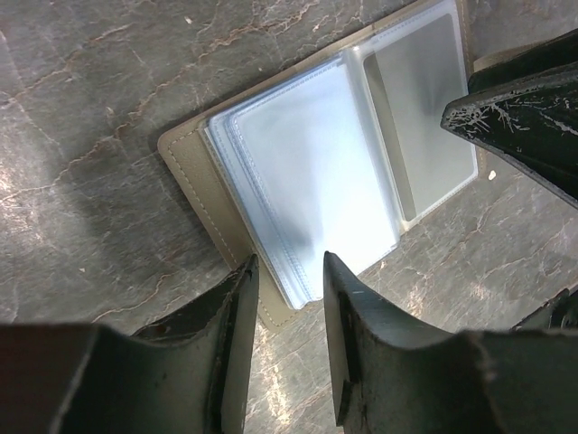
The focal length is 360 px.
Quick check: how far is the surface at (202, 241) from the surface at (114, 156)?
approx. 4.5 centimetres
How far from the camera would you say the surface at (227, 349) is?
approx. 7.7 centimetres
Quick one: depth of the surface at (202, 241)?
approx. 14.1 centimetres
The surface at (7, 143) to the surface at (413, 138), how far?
approx. 15.8 centimetres
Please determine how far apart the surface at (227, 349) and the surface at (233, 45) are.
approx. 10.3 centimetres
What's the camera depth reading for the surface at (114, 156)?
approx. 11.7 centimetres
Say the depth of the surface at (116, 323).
approx. 13.3 centimetres
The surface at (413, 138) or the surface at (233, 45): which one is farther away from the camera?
the surface at (413, 138)
